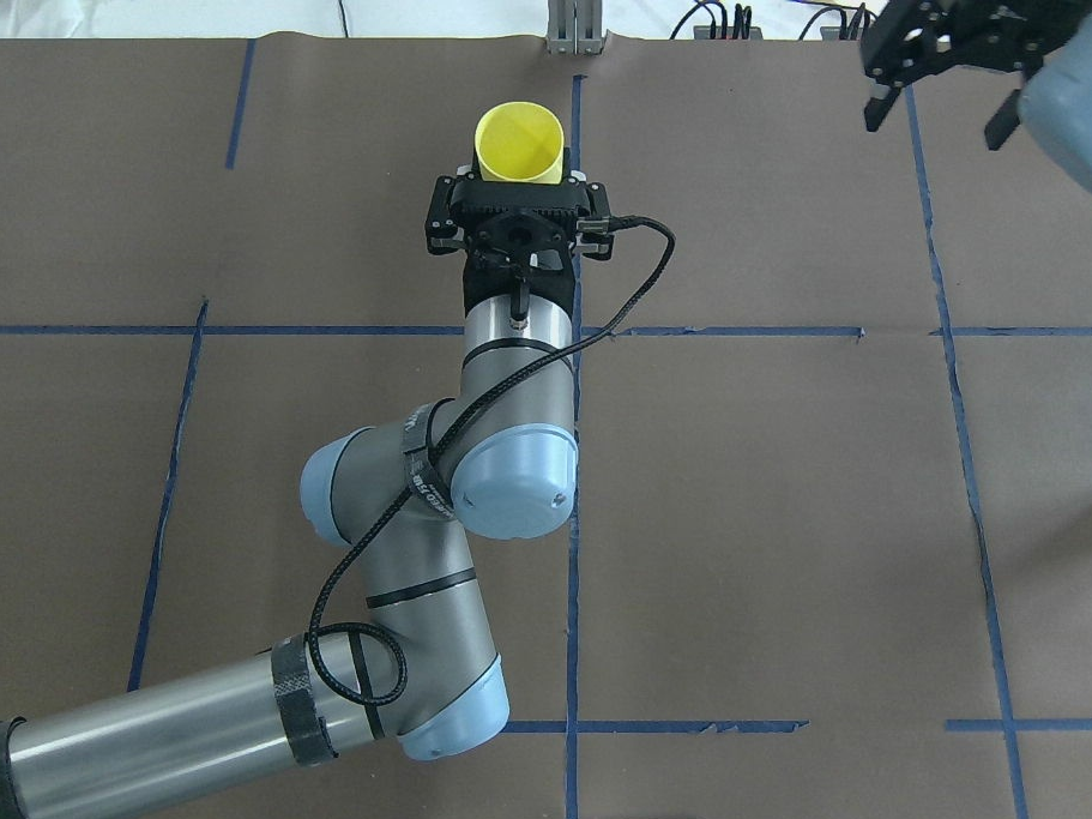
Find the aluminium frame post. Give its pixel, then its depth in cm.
(575, 28), 99.3 cm
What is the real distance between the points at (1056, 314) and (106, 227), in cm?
104.9
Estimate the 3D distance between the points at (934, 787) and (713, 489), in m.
0.327
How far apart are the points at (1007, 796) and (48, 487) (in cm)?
94.5
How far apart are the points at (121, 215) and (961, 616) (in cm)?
98.4
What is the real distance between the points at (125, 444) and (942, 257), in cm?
89.2
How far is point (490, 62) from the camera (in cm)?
102.4
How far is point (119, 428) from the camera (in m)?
0.855
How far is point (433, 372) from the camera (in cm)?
88.2
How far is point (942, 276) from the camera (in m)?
0.926
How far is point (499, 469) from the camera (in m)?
0.491
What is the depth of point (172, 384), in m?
0.867
